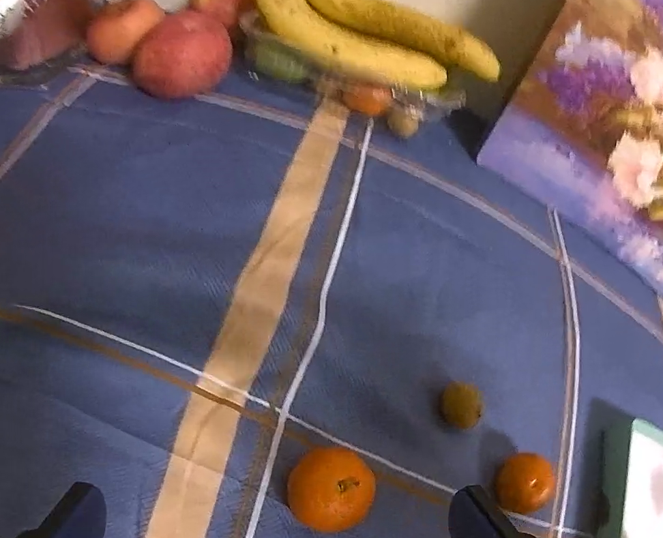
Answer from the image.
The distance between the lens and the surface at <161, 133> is 272mm.
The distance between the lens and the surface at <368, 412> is 207mm.
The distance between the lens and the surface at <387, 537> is 174mm.
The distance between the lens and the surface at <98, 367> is 173mm.
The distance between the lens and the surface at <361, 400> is 209mm.
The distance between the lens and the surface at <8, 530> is 117mm.
